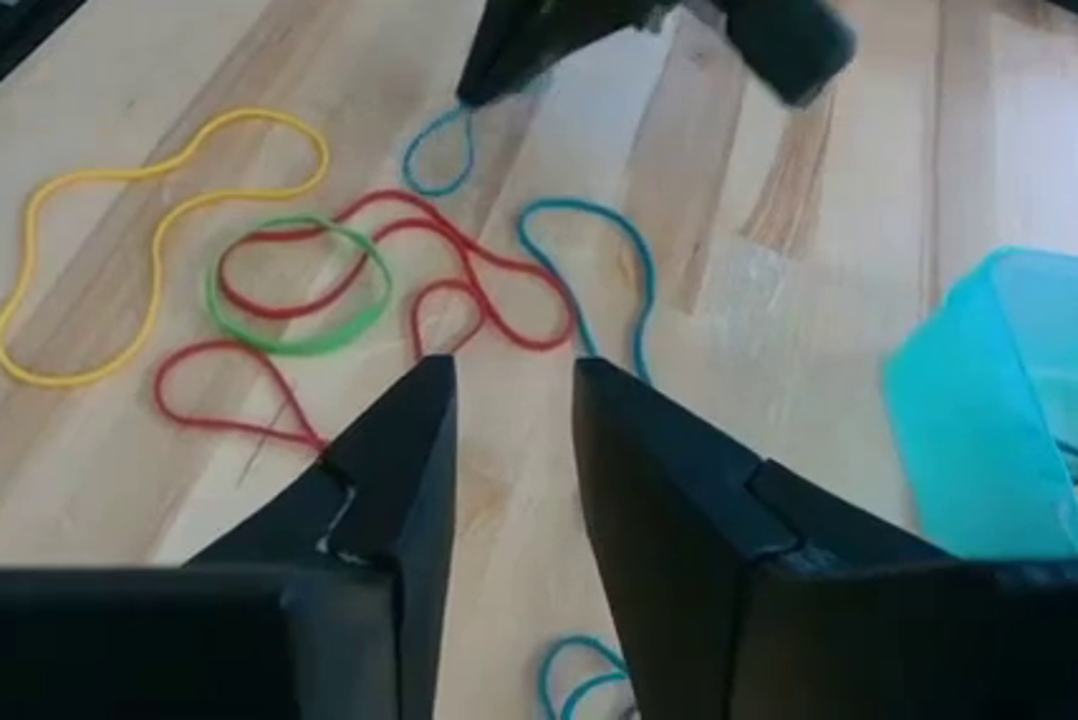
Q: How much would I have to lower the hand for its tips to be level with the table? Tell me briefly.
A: The drop is 153 millimetres.
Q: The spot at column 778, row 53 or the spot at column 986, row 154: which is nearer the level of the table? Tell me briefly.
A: It's the spot at column 986, row 154.
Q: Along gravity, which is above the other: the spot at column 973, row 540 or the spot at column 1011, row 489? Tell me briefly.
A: The spot at column 1011, row 489 is higher.
